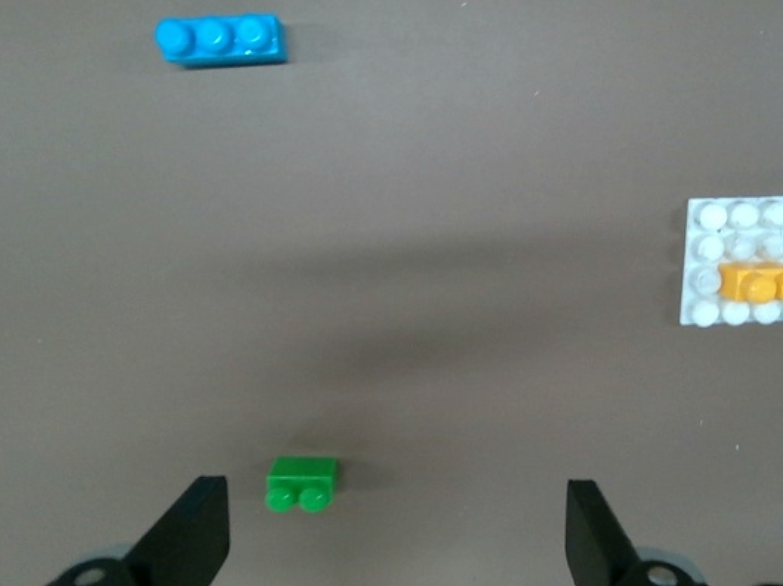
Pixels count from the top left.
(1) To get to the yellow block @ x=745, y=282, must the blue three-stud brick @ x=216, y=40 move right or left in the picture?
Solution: right
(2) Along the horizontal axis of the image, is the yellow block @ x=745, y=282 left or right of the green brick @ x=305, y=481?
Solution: right
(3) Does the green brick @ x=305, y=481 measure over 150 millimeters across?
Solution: no
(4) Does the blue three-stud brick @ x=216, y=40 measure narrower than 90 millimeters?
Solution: yes
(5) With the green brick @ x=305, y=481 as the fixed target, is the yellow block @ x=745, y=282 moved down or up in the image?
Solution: down
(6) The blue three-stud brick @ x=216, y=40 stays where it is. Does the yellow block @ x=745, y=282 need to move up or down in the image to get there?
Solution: up
